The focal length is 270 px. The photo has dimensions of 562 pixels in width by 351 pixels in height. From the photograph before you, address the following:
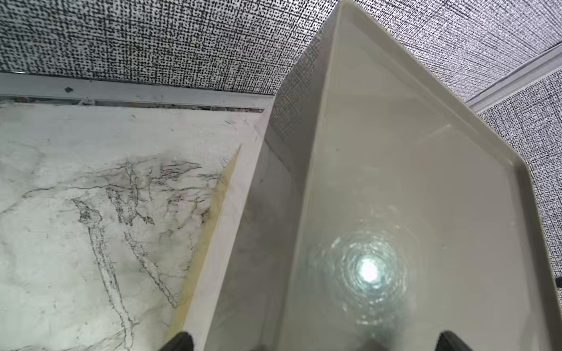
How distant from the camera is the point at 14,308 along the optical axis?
199 millimetres

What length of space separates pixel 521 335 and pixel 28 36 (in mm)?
392

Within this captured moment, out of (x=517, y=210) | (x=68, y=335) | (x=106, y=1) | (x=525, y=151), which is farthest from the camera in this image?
(x=525, y=151)

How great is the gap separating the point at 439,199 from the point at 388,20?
0.300 m

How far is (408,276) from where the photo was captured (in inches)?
4.35

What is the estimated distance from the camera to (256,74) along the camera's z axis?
358 mm

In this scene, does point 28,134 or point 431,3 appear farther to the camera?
point 431,3

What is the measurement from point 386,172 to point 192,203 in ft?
0.694

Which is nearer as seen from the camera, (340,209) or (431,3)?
(340,209)

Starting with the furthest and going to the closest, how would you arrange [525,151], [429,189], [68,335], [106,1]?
[525,151] > [106,1] > [68,335] > [429,189]

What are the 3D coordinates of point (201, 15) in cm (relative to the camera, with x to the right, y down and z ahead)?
(-7.3, -14.0, 26.8)

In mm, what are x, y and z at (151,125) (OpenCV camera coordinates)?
(-128, -46, 286)

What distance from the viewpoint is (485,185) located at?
16.0 cm

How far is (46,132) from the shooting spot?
24.5cm

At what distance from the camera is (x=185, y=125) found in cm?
30.1

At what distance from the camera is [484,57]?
50.0cm

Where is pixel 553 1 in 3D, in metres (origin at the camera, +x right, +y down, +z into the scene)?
(0.434, -0.260, 0.399)

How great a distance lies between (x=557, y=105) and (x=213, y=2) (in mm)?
738

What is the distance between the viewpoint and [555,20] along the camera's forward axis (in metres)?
0.444

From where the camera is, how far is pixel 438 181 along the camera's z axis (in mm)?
138

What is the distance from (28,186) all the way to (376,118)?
0.262 metres

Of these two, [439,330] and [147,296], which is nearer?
[439,330]

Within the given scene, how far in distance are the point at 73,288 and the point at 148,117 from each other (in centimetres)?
15.5
